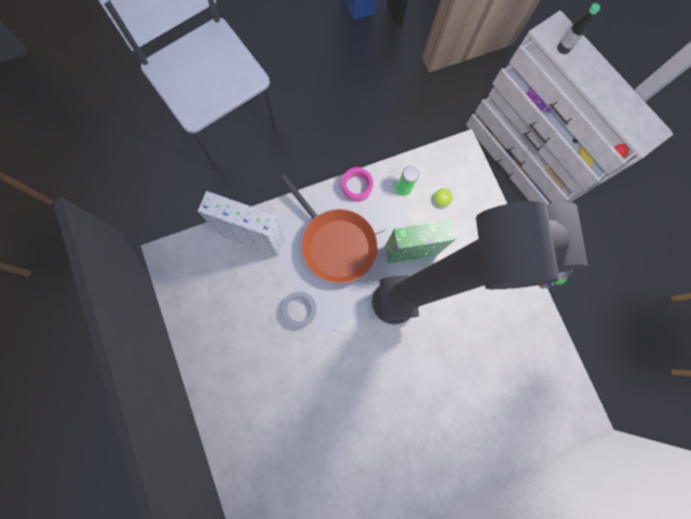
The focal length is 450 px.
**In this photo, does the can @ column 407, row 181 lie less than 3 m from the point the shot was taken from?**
Yes

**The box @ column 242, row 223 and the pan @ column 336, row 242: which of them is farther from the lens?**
The pan

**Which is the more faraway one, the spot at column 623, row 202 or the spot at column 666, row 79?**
The spot at column 623, row 202

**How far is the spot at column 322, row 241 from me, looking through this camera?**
About 1.46 m

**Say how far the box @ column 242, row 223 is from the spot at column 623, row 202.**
About 2.21 m

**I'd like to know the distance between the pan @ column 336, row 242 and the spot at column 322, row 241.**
About 0.05 m

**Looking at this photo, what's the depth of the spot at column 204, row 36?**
About 2.06 m

